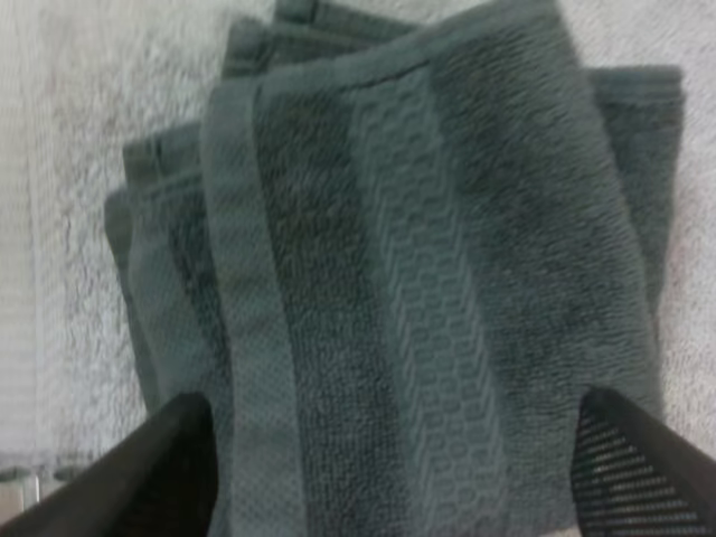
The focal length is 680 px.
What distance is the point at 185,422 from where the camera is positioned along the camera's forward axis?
0.305 feet

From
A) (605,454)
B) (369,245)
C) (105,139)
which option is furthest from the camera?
(105,139)

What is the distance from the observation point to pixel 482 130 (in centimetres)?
19.0

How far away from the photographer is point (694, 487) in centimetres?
7.3

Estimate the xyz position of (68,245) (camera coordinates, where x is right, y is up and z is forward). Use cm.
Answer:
(-10.0, 1.1, 22.5)

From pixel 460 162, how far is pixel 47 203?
13.4 cm

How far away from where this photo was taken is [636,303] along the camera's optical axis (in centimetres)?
20.1

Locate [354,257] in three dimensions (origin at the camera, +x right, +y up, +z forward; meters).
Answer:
(-0.005, 0.006, 0.186)

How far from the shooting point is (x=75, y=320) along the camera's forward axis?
0.23m

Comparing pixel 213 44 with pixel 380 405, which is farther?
pixel 213 44

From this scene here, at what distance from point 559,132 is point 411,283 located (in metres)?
0.06

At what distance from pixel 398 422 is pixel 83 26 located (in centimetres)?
15.9

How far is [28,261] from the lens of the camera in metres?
0.22

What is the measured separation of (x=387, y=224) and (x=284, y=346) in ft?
0.14

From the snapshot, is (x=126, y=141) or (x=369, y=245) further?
(x=126, y=141)

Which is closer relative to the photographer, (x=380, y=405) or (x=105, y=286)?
(x=380, y=405)

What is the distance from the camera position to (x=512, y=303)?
0.20 meters

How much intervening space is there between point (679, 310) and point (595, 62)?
0.10m

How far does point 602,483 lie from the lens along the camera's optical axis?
0.09 metres

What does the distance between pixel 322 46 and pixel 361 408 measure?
0.12 meters

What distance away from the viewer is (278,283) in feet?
0.60

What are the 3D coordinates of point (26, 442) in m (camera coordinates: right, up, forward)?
(-0.116, -0.054, 0.229)

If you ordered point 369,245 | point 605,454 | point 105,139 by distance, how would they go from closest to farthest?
point 605,454 < point 369,245 < point 105,139
